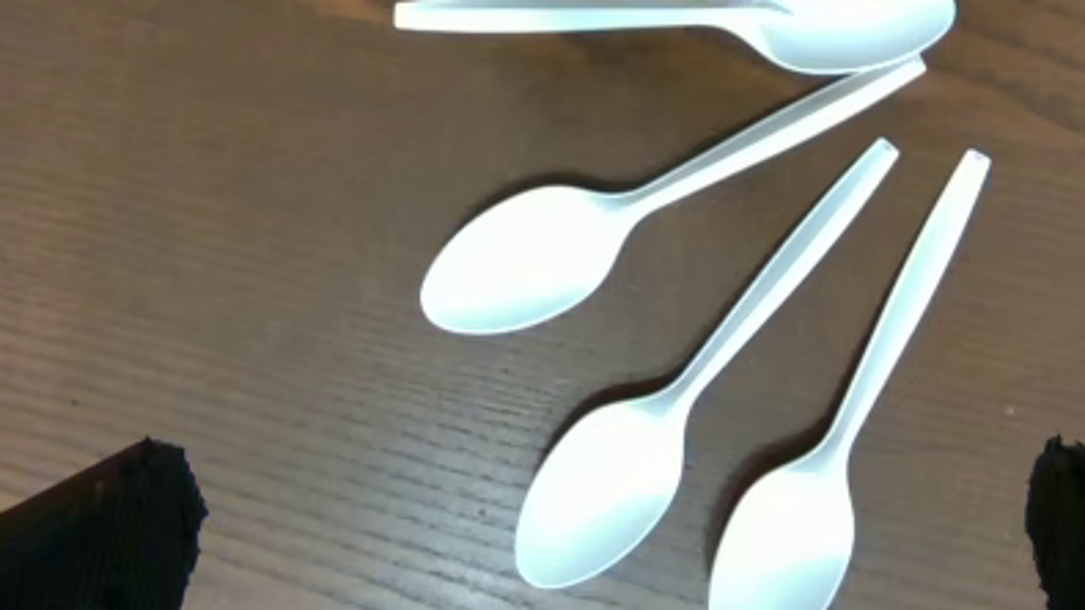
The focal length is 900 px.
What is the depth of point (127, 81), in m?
0.28
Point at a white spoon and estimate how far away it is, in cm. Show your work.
Position in the image: (844, 9)
Edge pixels: (396, 12), (954, 12)
Size in the image = 954 - 396 = 558 px
Actual size: about 17.0 cm
Depth = focal length * actual size / size in the image = 900 * 17.0 / 558 = 27.4 cm
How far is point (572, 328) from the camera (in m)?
0.28
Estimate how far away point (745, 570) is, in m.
0.27
